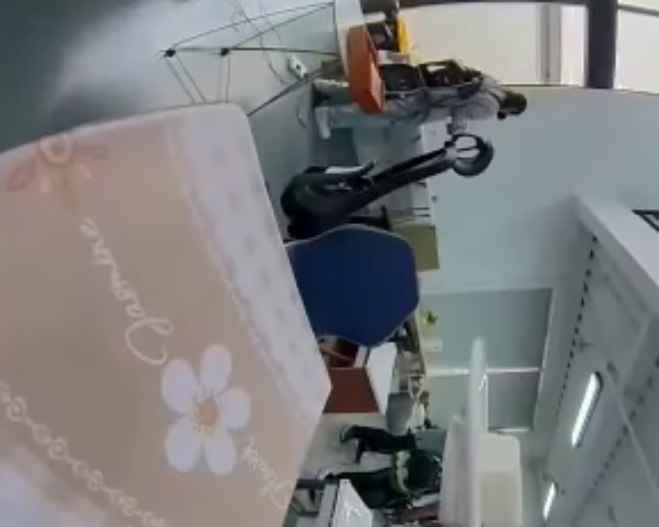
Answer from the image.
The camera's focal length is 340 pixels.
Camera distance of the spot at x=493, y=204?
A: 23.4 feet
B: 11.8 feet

B

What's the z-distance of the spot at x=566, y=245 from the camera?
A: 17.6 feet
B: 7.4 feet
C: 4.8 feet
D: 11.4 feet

D

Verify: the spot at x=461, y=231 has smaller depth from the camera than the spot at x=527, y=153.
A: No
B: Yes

A

